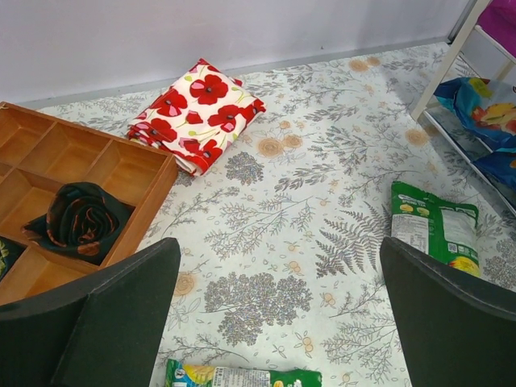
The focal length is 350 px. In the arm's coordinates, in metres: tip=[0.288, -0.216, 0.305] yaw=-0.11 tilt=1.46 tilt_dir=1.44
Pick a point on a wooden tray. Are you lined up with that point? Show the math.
Wooden tray: at (13, 173)
Going straight down, the gripper lands at: (250, 356)
Gap right in the picture ≈ -0.307 m
Gap up in the picture ≈ 0.195 m
Picture right, in the arm's axes = (cos(yaw), sin(yaw)) = (cos(-0.11), sin(-0.11)) = (0.994, -0.110)
Picture up, in the arm's axes = (-sin(yaw), cos(yaw)) = (0.110, 0.994)
Move = gap right × picture right + gap up × picture up = -0.307 × (0.994, -0.110) + 0.195 × (0.110, 0.994) = (-0.284, 0.228) m
New position = tip + move = (0.288, -0.216) + (-0.284, 0.228) = (0.004, 0.012) m
Distance to move = √((-0.284)² + 0.228²) = 0.364 m
Lined up (within 0.02 m)? 0.364 ≥ 0.02, so no
